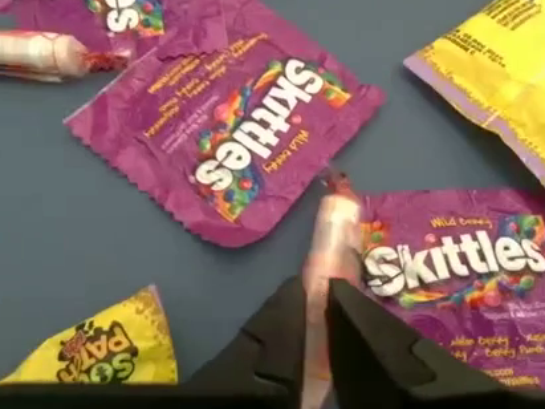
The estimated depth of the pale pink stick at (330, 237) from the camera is 124 mm.
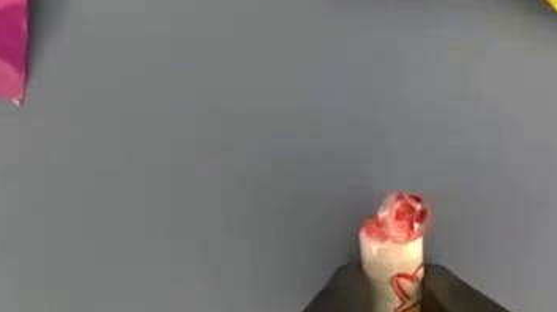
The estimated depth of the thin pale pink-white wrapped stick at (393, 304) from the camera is 96 mm.
